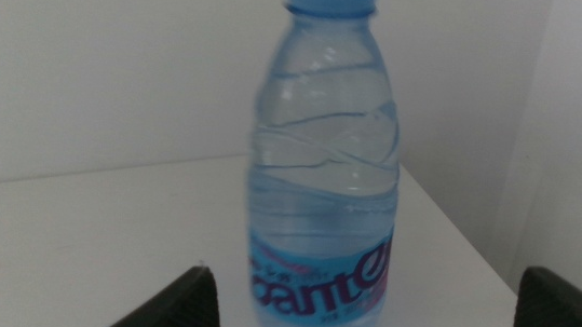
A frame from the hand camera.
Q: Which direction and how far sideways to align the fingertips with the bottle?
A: Left 2.4 cm
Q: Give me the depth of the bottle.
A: ~19.7 cm
